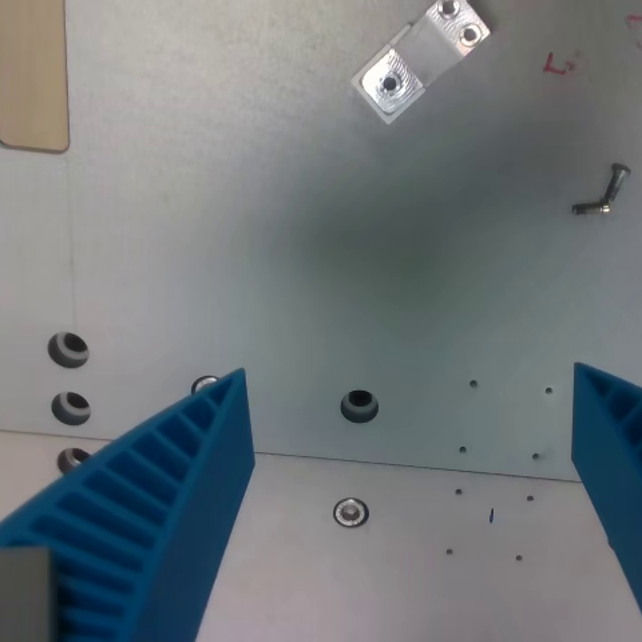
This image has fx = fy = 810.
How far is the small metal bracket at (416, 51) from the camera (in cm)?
29.8
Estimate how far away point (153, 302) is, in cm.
36.5
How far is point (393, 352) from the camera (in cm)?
37.6
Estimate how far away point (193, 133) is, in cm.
33.5
